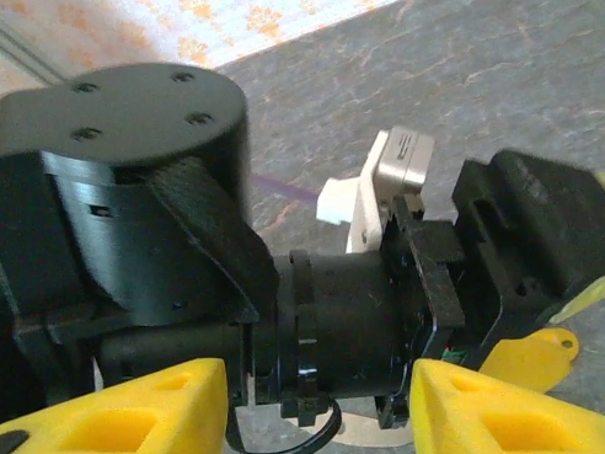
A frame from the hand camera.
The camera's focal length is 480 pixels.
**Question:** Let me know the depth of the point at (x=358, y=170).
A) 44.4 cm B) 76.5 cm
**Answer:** A

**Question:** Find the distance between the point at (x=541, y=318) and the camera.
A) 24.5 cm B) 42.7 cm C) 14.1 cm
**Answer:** C

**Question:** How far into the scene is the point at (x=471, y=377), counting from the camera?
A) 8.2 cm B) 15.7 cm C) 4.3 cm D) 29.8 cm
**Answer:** A

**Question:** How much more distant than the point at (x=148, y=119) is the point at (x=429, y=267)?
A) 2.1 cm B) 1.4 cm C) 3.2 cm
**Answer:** C

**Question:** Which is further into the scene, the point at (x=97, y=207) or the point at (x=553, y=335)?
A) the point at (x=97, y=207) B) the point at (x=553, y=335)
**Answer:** B

